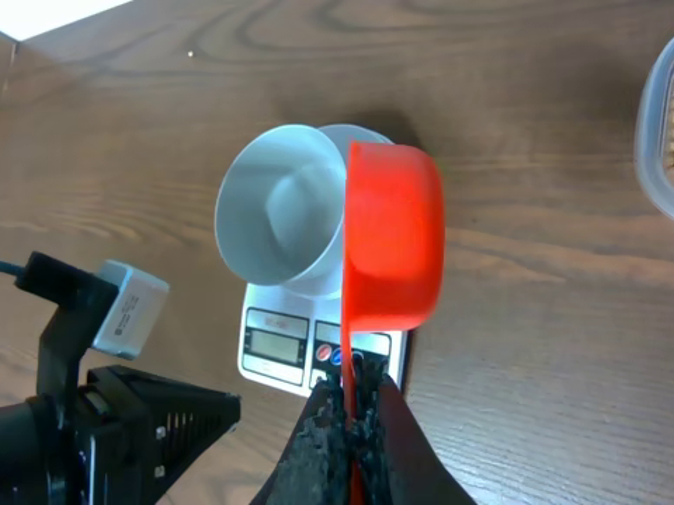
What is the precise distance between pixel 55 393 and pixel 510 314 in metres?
0.269

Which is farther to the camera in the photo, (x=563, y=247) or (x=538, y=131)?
(x=538, y=131)

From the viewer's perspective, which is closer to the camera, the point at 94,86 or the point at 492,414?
the point at 492,414

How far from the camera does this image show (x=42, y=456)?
0.200m

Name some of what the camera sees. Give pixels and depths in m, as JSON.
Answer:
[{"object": "red scoop", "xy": [391, 232], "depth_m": 0.094}, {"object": "pale blue-grey bowl", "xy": [278, 209], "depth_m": 0.380}]

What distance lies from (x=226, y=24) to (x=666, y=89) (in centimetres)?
46.6

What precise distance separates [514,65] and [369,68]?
0.129 metres

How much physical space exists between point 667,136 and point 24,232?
0.793m

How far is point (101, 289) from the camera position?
215 millimetres

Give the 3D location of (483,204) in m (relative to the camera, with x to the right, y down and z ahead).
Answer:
(0.108, -0.036, 0.334)

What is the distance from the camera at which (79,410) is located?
20.7 cm

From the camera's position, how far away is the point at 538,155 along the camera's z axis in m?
0.320

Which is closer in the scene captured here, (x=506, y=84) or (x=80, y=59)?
(x=506, y=84)

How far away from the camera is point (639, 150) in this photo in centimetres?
22.5

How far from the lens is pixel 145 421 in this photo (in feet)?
0.703

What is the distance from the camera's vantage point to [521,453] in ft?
0.950

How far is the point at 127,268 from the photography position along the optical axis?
0.727ft

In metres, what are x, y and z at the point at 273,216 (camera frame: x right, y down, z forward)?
(-0.053, -0.030, 0.381)
